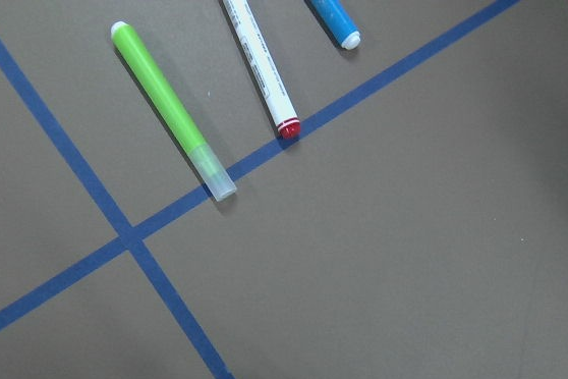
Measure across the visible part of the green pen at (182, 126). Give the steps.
Physical size ≈ 13.3 cm
Edges: (115, 23), (227, 195)
Apparent size = sqrt((227 - 115)^2 + (195 - 23)^2) = 205 px
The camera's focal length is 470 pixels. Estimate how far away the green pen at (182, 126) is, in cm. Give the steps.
Distance from the camera = focal length * physical size / apparent size = 470 * 13.3 / 205 = 30.5 cm
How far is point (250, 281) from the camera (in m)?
0.307
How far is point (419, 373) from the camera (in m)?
0.316
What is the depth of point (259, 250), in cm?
31.0
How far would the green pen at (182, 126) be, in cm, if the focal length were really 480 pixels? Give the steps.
Distance from the camera = focal length * physical size / apparent size = 480 * 13.3 / 205 = 31.1 cm
